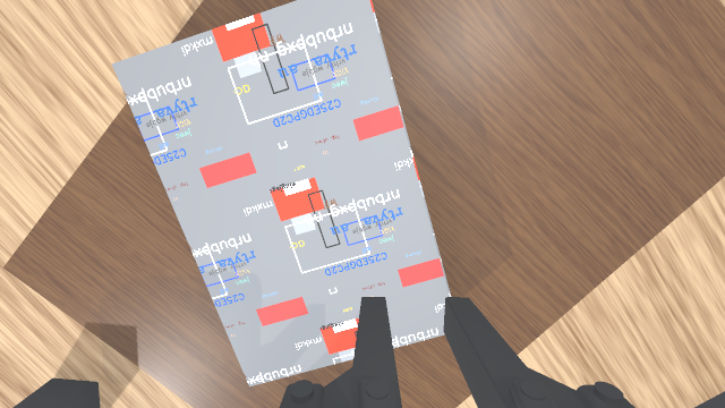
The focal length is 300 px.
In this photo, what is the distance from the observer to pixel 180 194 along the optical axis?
162 mm

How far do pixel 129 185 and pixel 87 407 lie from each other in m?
0.16

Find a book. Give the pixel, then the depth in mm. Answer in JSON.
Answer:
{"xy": [292, 181], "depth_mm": 160}

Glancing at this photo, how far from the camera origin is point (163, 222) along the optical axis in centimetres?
19.0

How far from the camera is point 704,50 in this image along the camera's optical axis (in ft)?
0.56

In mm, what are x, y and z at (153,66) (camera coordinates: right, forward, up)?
(-104, 150, 68)

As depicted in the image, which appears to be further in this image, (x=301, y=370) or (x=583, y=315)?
(x=583, y=315)

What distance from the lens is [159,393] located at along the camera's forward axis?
21.5 cm

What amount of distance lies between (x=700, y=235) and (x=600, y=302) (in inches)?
2.85

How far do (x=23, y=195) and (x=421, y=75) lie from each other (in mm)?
256

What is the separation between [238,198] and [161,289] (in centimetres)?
9.5

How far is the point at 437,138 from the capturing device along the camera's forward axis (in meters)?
0.18

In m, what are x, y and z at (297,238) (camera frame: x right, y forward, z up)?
(-0.036, 0.166, -0.019)

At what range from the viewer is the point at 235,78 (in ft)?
0.49

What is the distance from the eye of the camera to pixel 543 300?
199 mm

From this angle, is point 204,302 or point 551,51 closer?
point 551,51

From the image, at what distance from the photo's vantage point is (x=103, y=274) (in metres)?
0.20
